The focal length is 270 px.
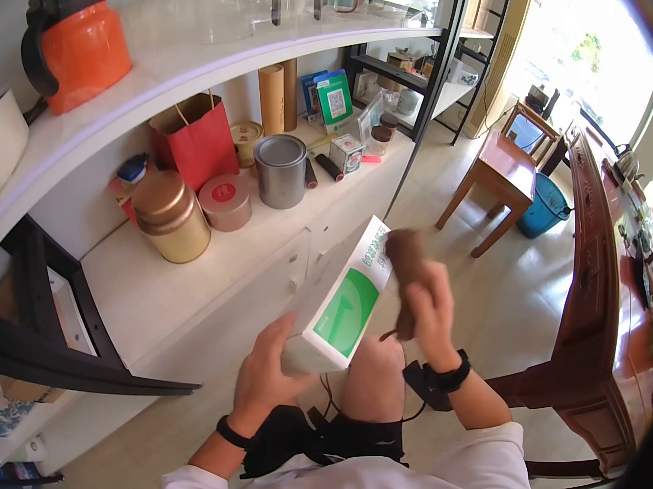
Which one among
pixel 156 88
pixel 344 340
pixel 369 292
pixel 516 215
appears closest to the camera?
pixel 156 88

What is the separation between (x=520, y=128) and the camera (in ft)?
3.952

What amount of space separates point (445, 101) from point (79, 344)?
181.2 cm

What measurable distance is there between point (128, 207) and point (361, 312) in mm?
438

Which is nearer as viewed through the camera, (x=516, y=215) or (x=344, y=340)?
(x=344, y=340)

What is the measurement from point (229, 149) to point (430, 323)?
1.577ft

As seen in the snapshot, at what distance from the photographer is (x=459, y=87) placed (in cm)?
118.3

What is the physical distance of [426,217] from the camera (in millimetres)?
1158

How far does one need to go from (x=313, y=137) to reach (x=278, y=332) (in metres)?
0.536

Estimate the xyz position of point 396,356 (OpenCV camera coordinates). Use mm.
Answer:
(134, 207, 451)

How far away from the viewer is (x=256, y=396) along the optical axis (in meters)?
0.319

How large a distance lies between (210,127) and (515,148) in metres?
1.366

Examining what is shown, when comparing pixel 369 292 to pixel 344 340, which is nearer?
pixel 344 340

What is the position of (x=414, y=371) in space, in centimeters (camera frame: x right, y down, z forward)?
(13.5, 18.6, 34.5)

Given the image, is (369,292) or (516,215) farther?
(516,215)

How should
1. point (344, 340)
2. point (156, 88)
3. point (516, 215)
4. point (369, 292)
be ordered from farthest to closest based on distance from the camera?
point (516, 215) > point (369, 292) > point (344, 340) > point (156, 88)

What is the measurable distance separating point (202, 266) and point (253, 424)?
29.6 cm

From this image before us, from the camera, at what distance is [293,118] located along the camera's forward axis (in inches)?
25.78

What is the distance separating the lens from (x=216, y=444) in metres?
0.294

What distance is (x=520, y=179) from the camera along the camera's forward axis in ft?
3.953

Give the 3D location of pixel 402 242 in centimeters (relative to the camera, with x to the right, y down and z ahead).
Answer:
(8.9, -0.2, 30.2)

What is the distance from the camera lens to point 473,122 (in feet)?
4.829

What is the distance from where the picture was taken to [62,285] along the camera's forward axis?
1.165ft
